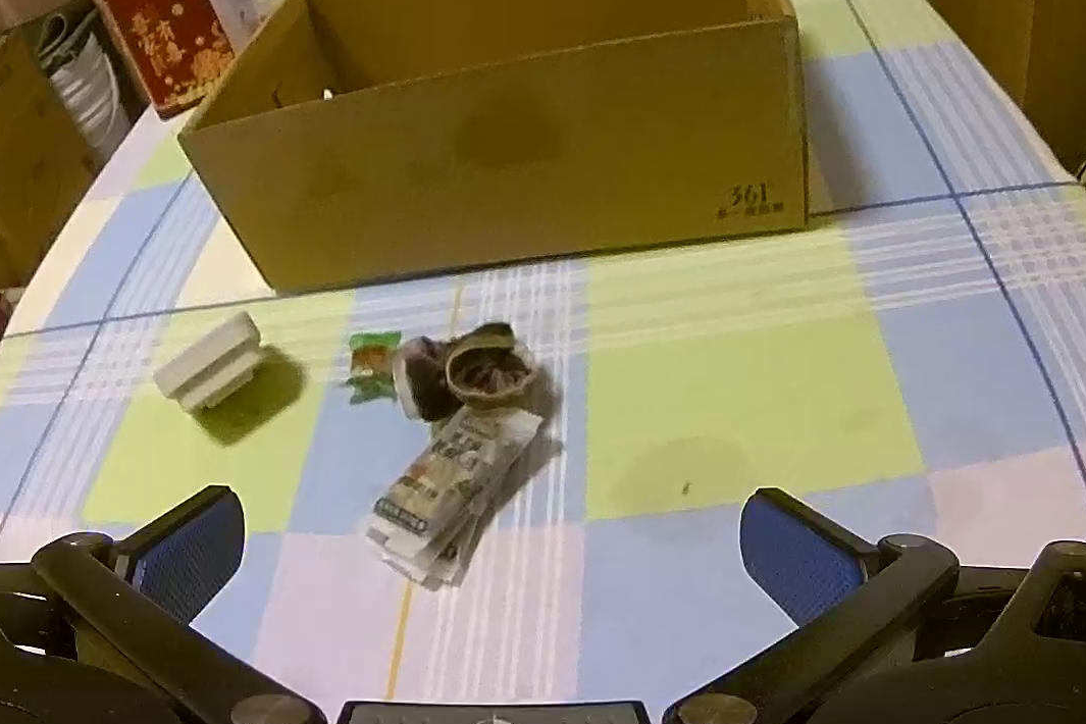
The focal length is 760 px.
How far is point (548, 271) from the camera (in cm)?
43.8
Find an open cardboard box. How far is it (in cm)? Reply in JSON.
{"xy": [526, 157], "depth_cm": 38.8}
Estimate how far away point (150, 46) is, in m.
0.700
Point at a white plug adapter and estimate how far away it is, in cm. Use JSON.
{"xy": [210, 373], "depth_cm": 38.8}
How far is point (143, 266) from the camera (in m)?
0.568
